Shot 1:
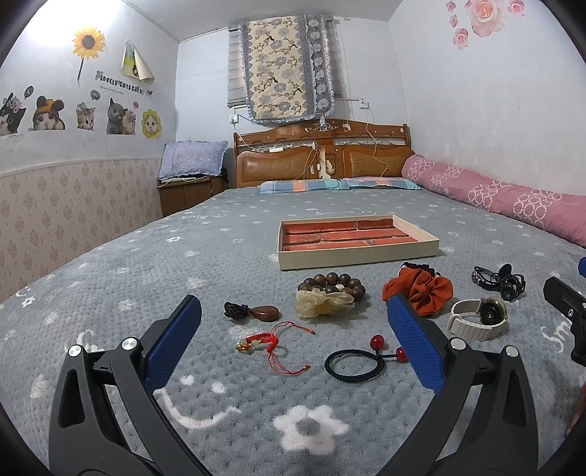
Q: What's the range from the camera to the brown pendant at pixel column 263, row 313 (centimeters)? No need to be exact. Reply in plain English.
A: Approximately 27 cm.
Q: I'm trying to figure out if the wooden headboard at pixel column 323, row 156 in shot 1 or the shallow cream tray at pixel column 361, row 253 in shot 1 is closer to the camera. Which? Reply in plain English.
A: The shallow cream tray is the nearer one.
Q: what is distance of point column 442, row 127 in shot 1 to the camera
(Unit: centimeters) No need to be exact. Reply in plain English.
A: 138 cm.
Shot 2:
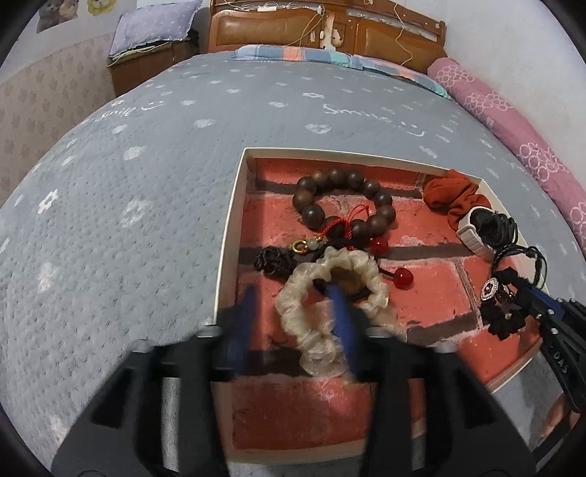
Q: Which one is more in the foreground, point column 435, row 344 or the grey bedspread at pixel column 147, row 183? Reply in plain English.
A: That's point column 435, row 344.
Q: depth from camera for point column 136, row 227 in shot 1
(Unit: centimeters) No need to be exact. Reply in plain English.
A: It's 157 cm away.
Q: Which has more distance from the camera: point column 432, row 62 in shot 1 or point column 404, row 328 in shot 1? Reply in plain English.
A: Point column 432, row 62 in shot 1 is farther.
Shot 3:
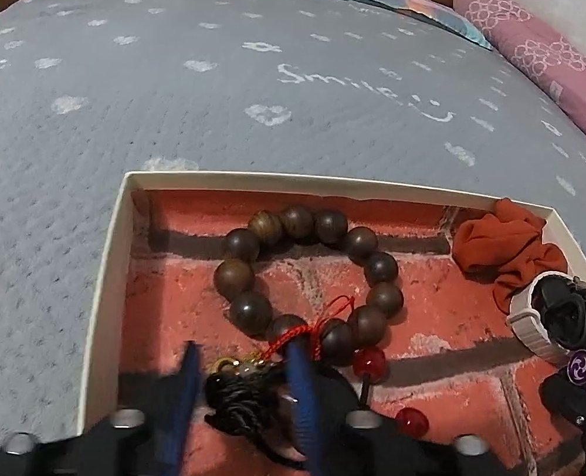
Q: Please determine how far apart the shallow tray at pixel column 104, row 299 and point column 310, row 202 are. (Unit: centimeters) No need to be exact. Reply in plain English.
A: My estimate is 12 cm.
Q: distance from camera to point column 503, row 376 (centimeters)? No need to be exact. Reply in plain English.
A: Point column 503, row 376 sits about 17 cm away.
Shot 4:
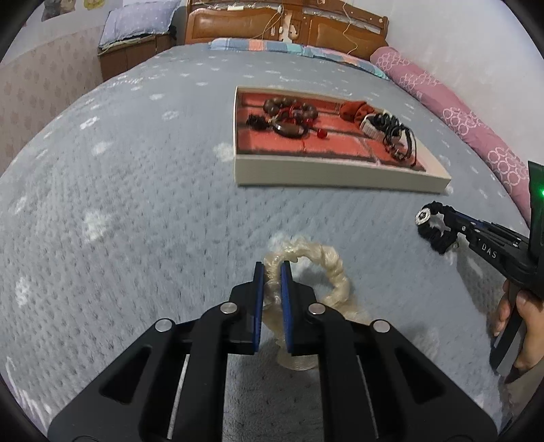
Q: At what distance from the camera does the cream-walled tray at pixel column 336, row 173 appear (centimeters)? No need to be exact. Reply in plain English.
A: Roughly 21 cm from the viewpoint.
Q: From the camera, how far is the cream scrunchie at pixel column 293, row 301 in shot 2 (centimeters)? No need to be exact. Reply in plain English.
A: It's about 12 cm away.
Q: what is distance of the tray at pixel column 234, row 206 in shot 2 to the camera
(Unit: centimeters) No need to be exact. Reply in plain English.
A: 16 cm or so.
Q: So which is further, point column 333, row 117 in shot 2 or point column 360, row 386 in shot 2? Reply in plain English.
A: Point column 333, row 117 in shot 2 is further away.
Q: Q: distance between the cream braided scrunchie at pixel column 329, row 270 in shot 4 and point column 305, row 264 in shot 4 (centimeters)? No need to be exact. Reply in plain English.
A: The distance is about 3 cm.
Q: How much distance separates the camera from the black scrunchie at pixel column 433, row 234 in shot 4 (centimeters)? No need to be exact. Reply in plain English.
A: That's 18 cm.
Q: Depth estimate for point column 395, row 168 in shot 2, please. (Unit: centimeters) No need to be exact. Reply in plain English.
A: 23 cm.
